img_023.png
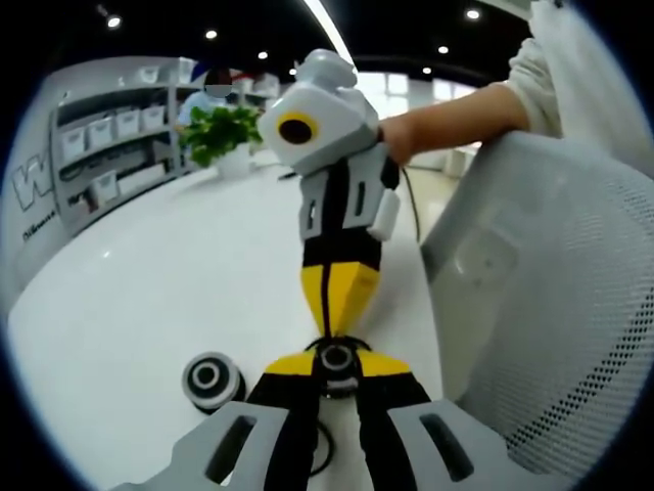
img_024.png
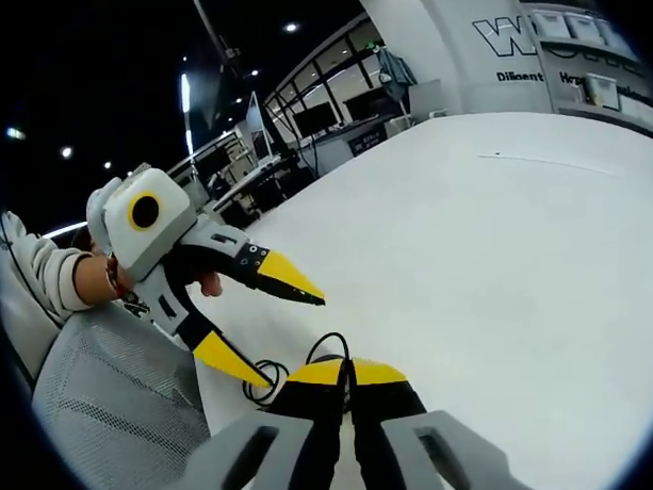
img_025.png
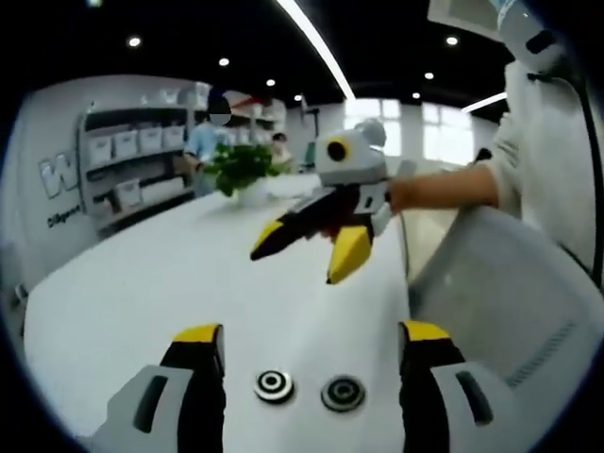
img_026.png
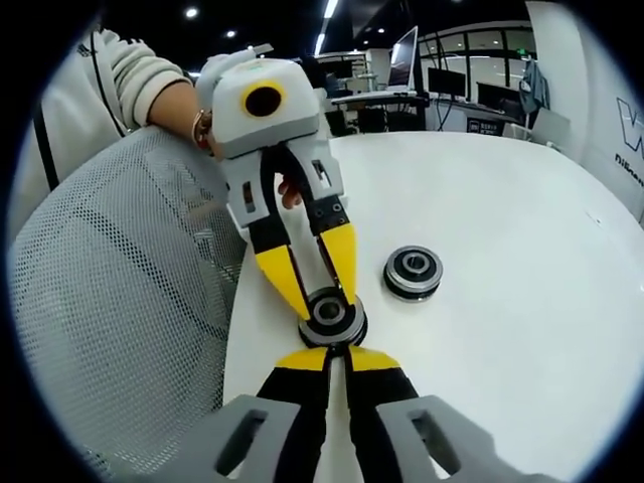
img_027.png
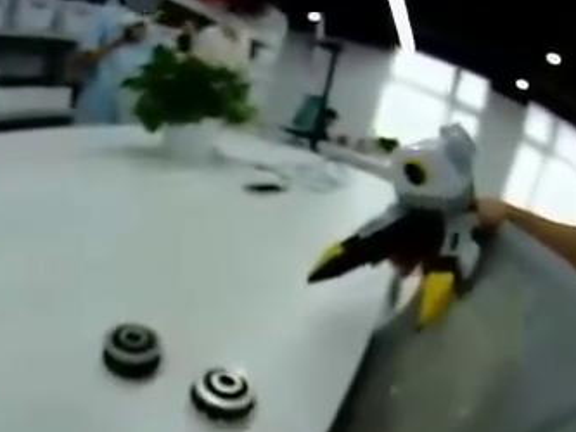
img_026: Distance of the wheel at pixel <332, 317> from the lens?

4.8 inches

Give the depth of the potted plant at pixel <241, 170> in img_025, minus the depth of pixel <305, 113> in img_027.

-57.7 inches

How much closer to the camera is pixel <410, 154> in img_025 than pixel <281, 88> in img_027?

41.3 inches

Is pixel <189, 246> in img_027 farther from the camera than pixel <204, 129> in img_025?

no

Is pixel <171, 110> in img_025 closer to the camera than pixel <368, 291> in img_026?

no

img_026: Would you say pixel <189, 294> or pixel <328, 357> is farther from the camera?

pixel <189, 294>

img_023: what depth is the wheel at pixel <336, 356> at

4.8 inches

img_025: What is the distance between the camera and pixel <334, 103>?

164.2 inches

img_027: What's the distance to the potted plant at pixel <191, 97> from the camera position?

34.3 inches

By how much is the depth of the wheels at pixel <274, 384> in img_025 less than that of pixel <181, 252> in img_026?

1.0 inches

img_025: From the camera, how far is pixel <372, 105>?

153.7 inches

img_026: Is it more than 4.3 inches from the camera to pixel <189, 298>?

yes

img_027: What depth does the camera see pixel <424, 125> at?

177.4 inches

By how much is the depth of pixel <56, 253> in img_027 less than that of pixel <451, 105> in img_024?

50.4 inches

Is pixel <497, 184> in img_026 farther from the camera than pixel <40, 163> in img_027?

no

